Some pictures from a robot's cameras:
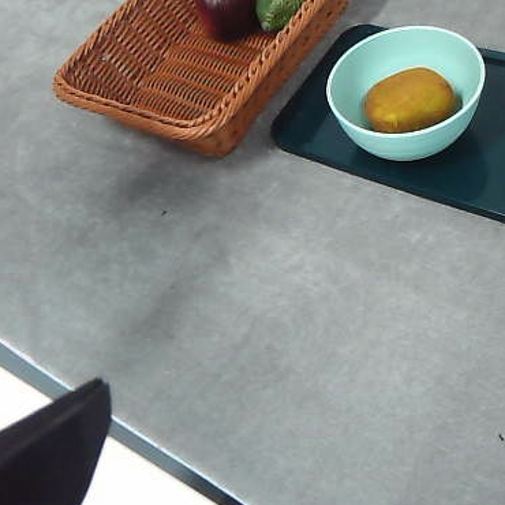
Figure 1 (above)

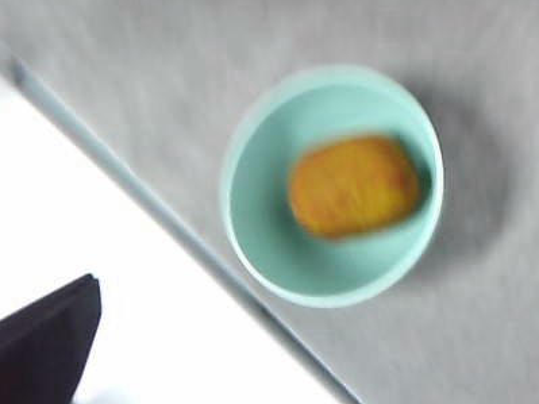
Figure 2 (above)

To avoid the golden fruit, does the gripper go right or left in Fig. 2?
left
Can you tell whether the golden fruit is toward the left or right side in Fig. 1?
right
